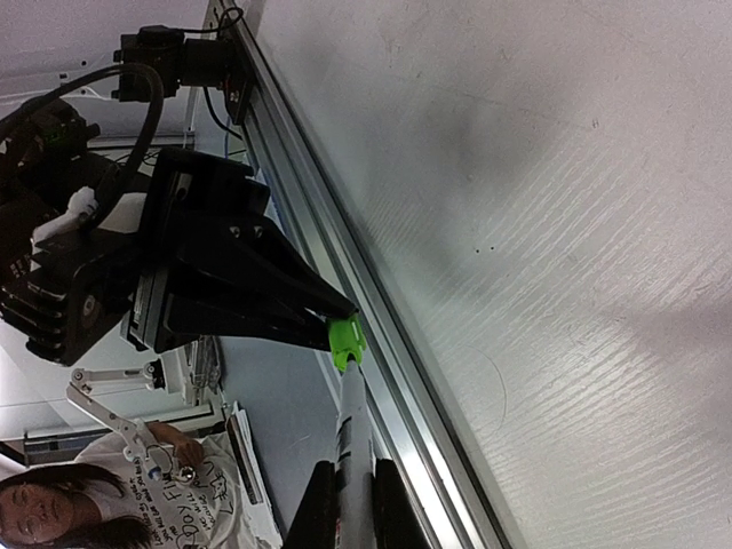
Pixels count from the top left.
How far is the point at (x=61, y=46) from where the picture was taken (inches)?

17.0 in

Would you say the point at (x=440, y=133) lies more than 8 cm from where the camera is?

Yes

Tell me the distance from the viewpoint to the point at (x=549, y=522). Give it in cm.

14.5 cm

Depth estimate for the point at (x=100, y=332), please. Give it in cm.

11.7 cm

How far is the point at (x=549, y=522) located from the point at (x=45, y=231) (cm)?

23.6 cm

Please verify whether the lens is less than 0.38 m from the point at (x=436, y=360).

Yes

